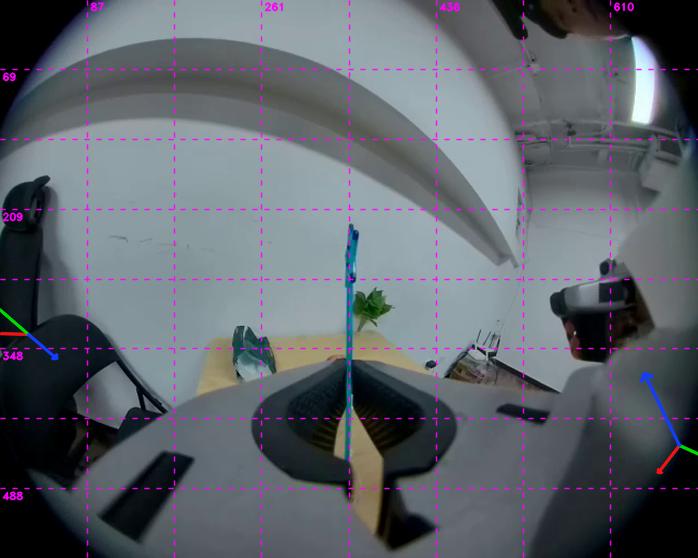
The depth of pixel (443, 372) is 137.9 centimetres.
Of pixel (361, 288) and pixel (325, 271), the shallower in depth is pixel (325, 271).
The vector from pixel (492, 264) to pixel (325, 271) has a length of 179.5 centimetres.
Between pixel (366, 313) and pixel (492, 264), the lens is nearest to pixel (366, 313).
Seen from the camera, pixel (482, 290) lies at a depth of 137.0 centimetres.
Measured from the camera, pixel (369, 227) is 58.0 centimetres away.
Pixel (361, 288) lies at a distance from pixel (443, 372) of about 146.7 centimetres.
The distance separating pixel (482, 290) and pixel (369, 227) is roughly 151.6 centimetres.
